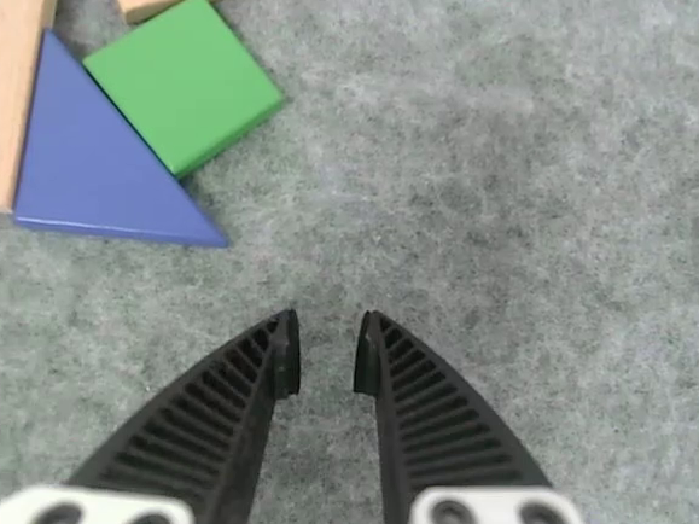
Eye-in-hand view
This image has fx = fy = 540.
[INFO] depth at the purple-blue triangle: 0.128 m.
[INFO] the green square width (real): 0.035 m.
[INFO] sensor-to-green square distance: 0.137 m.
